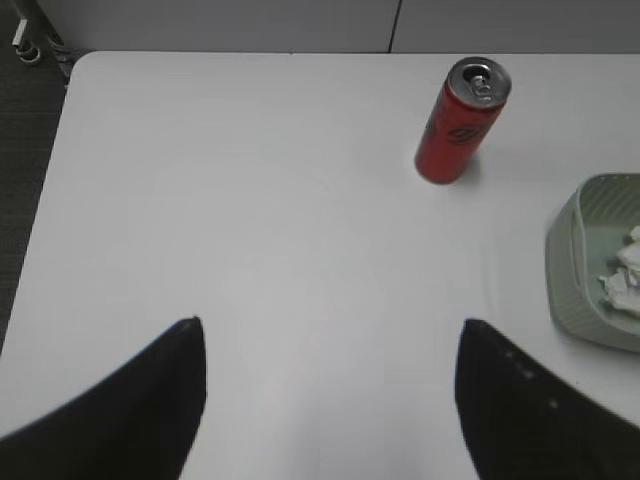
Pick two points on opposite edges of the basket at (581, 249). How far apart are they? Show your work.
Real span ~ 15.3 cm
Opposite edges: (593, 177), (593, 341)
Apparent span = 341 - 177 = 164 px
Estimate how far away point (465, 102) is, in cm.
41.3
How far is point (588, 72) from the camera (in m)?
0.594
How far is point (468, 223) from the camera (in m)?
0.513
